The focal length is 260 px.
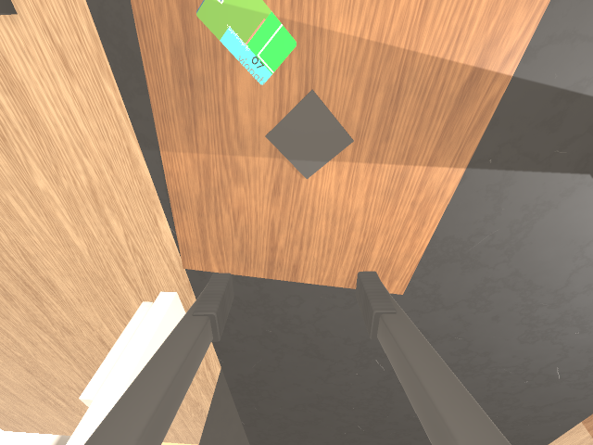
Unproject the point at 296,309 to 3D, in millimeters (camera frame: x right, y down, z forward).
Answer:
(-1, 163, 498)

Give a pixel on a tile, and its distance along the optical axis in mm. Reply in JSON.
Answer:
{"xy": [309, 135], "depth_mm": 310}

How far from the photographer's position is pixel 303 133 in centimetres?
30.9

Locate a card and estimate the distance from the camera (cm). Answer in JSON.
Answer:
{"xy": [248, 33], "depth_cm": 25.9}

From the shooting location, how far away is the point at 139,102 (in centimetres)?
30.5

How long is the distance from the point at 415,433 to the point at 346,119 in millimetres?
946

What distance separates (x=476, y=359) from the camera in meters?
0.55

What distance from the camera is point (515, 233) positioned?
0.37m

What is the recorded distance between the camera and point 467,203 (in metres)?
0.35

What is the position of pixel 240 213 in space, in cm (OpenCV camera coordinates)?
(-8.1, -1.3, 38.2)

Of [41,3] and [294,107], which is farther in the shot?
[41,3]

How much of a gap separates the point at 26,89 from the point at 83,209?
0.61 metres

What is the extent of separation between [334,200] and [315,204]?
0.089ft

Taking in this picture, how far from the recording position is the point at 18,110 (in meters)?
1.20

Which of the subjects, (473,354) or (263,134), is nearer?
(263,134)

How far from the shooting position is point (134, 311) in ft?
6.59

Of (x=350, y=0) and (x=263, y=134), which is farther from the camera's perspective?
(x=263, y=134)

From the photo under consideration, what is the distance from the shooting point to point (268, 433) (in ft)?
2.85
